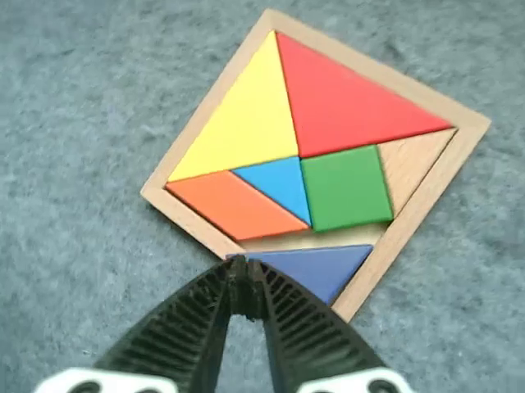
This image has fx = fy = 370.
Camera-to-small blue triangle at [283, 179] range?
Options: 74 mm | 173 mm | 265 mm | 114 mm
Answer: 173 mm
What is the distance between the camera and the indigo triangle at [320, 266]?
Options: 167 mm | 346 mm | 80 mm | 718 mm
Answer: 167 mm
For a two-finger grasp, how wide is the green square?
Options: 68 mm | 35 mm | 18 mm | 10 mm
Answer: 35 mm
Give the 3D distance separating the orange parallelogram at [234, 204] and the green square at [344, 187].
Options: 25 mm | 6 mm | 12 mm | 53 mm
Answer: 53 mm
